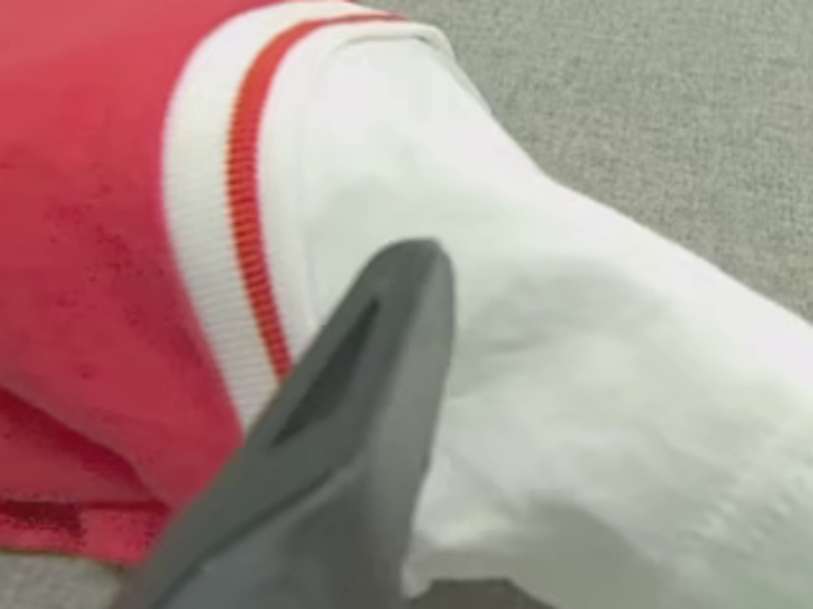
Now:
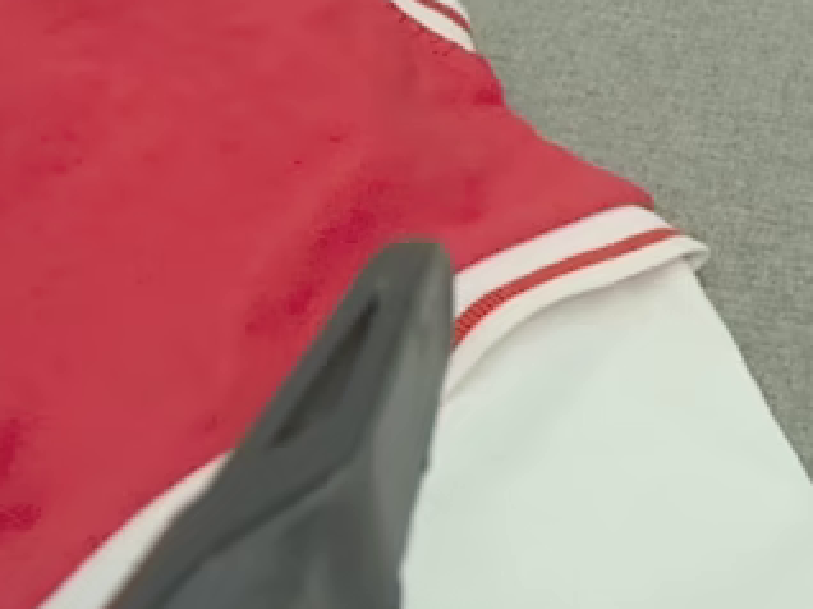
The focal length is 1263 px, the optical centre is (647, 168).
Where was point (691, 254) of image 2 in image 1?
hidden
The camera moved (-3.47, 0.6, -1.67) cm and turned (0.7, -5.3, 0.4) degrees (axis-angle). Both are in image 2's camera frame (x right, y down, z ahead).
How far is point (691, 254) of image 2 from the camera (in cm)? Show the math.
Same point in image 1: hidden, so can't triangulate
Depth by eye ~ 22.9 cm
